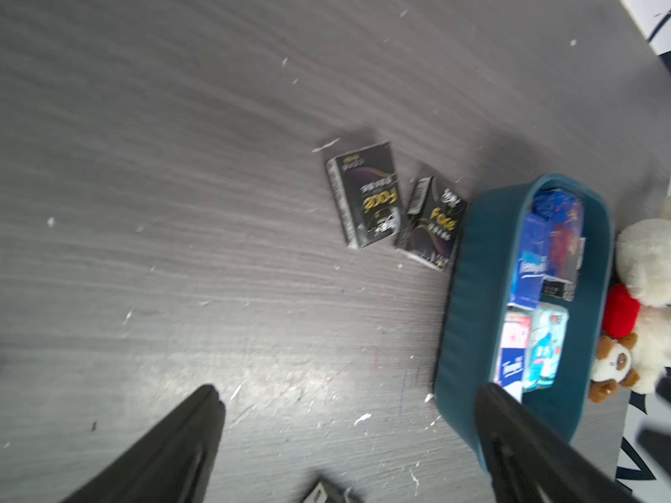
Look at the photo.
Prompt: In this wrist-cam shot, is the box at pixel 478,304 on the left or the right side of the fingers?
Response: right

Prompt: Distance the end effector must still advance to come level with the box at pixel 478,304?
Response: 12.3 centimeters

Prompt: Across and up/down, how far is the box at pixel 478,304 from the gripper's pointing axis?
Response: 11.3 centimeters right / 6.0 centimeters down

